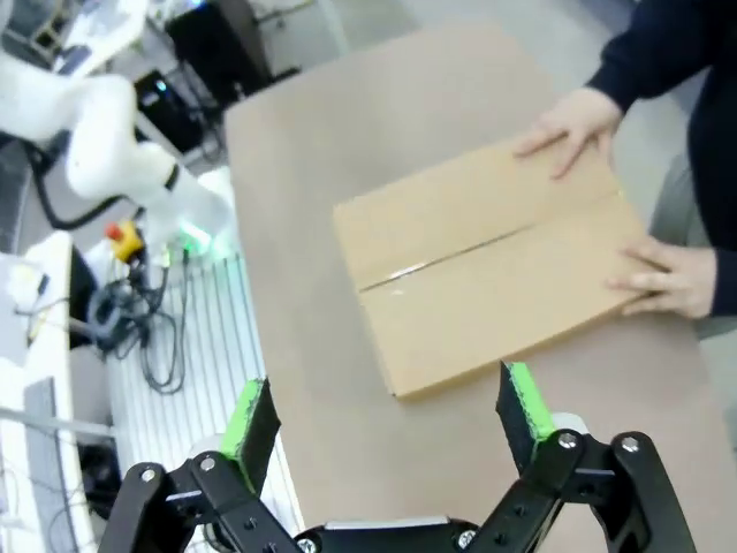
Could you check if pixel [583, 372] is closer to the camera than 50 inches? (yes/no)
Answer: Yes
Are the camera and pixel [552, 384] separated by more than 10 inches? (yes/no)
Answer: Yes
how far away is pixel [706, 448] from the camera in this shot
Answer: Estimated at 14.1 inches.
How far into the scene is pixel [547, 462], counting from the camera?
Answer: Close to 3.2 inches.
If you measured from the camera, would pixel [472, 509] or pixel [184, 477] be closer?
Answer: Pixel [184, 477] is nearer the lens.
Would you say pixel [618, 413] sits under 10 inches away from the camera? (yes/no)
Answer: No
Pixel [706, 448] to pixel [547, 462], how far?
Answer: Roughly 19.6 inches in a straight line.
